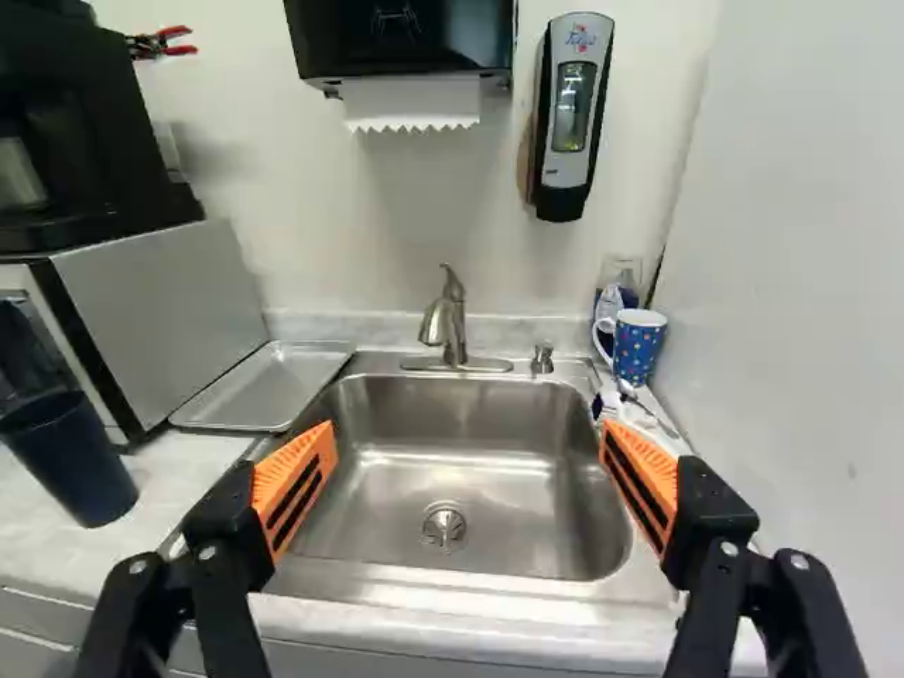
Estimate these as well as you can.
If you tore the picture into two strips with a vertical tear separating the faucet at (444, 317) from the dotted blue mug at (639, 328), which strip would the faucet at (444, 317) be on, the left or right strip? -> Left.
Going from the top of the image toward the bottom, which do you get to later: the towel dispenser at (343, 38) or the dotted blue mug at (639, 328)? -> The dotted blue mug.
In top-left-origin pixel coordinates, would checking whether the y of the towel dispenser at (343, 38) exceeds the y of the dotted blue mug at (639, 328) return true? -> No.
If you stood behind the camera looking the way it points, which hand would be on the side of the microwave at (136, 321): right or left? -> Left.
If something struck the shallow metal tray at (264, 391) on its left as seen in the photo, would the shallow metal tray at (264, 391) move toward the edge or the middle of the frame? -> The middle.
